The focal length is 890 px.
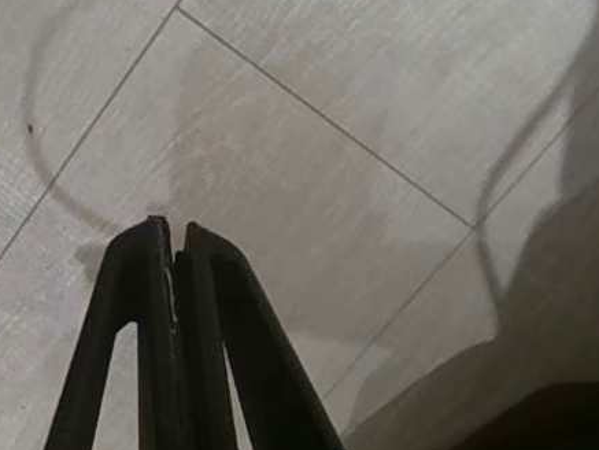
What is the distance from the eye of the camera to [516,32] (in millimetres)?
475

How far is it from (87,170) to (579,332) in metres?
0.287

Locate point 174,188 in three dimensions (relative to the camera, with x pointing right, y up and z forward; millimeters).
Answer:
(-66, 19, 465)

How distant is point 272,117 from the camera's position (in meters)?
0.464

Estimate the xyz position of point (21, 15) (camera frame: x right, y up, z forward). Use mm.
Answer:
(-134, 102, 421)

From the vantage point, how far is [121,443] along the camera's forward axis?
505mm

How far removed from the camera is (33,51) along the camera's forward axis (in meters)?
0.428

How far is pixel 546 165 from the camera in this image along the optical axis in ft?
1.644

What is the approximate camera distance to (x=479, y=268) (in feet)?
1.685

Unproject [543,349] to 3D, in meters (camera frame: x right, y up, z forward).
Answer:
(0.131, -0.071, 0.537)

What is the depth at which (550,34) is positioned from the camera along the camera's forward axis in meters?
0.479

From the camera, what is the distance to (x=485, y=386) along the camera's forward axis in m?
0.538

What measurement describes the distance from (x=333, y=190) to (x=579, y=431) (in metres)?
0.204

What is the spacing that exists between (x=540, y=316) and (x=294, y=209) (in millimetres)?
153

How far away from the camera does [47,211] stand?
455 mm

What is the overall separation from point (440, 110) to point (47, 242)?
0.694 feet
